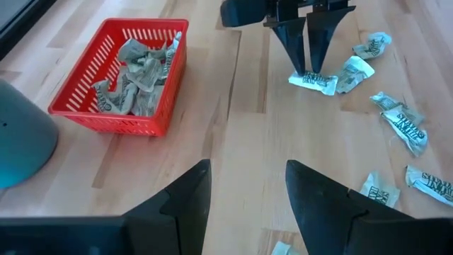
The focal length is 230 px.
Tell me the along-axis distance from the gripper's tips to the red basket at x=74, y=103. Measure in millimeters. 143 mm forward.
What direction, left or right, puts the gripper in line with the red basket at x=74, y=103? Easy: left.
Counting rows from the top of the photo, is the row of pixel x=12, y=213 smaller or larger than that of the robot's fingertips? The row number is larger for pixel x=12, y=213.
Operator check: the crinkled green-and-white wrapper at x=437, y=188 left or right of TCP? Right for the crinkled green-and-white wrapper at x=437, y=188.
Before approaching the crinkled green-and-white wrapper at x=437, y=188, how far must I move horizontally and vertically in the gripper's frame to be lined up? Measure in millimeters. Shift 182 mm right and 66 mm down.
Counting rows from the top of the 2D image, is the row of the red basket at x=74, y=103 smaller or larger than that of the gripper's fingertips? The row number is smaller for the red basket at x=74, y=103.
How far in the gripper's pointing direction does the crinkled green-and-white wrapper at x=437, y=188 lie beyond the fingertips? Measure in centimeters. It's 8.2 cm.
